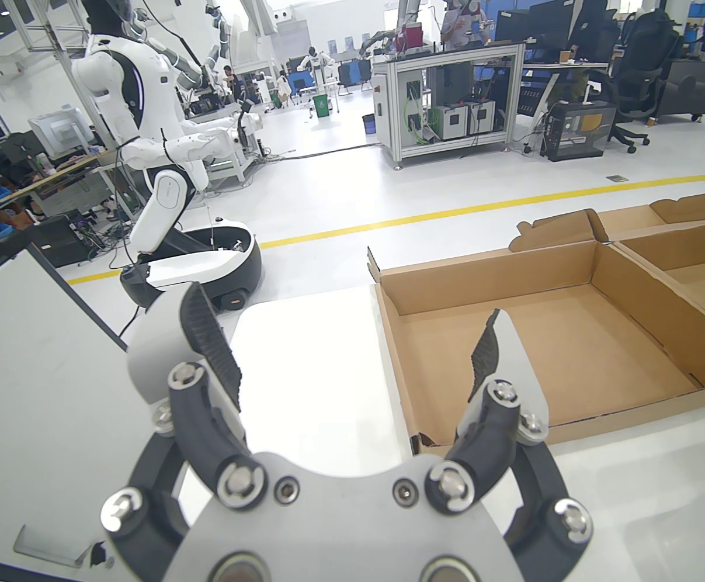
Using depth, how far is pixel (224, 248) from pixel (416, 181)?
177cm
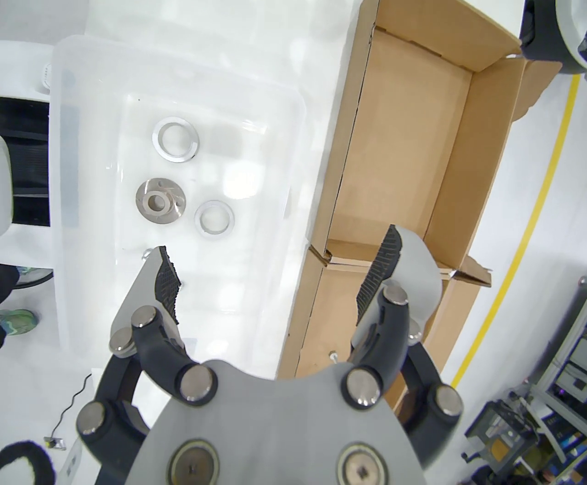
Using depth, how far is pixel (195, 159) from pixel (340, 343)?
38cm
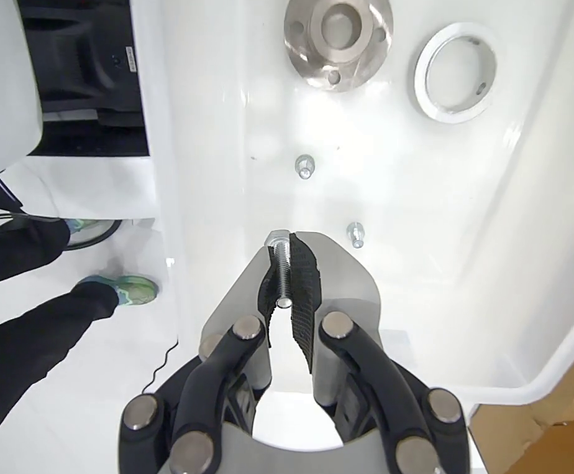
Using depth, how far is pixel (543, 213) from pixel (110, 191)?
61cm
